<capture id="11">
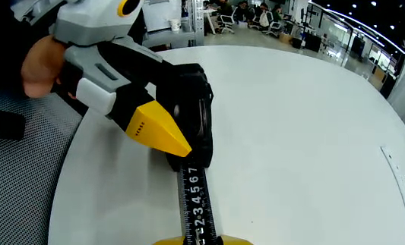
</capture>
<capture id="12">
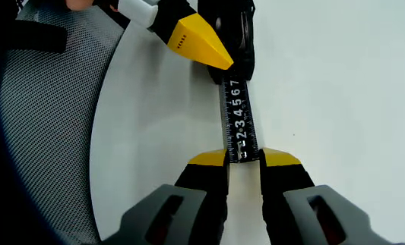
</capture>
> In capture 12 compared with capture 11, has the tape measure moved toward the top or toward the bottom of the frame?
toward the top
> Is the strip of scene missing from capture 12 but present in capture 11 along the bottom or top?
top
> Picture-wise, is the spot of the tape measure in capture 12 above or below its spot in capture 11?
above
